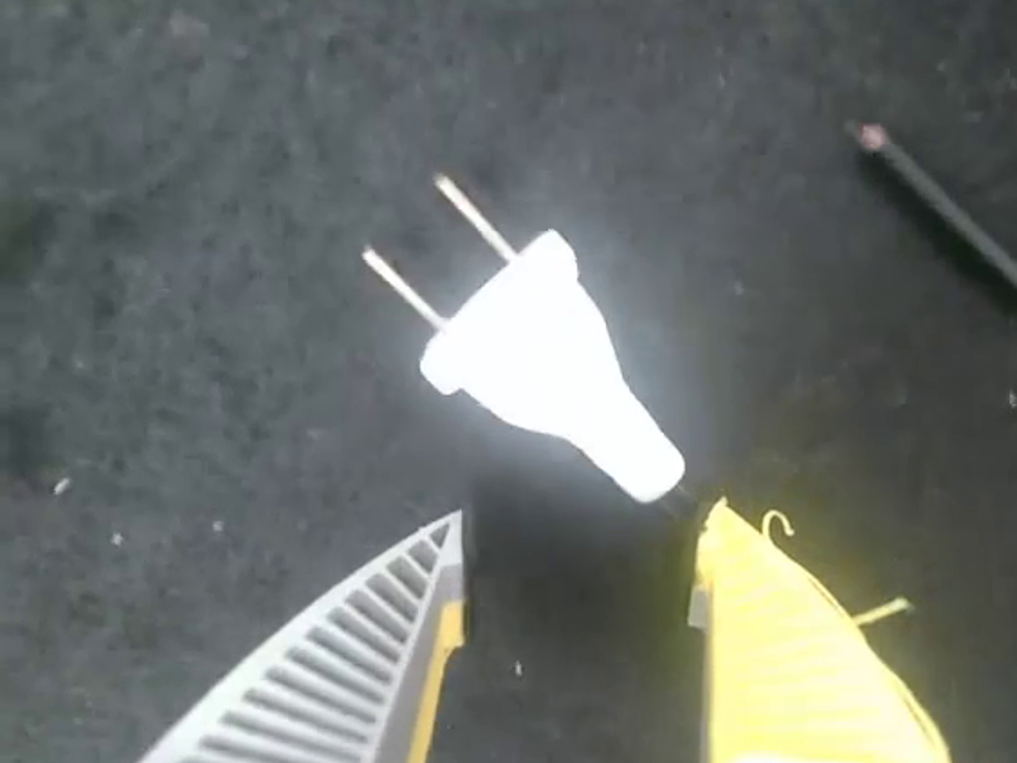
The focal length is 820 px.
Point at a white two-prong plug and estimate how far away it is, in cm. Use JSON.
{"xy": [540, 359], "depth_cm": 12.0}
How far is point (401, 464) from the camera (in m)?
0.126
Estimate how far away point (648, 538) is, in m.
0.131
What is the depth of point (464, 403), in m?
0.123
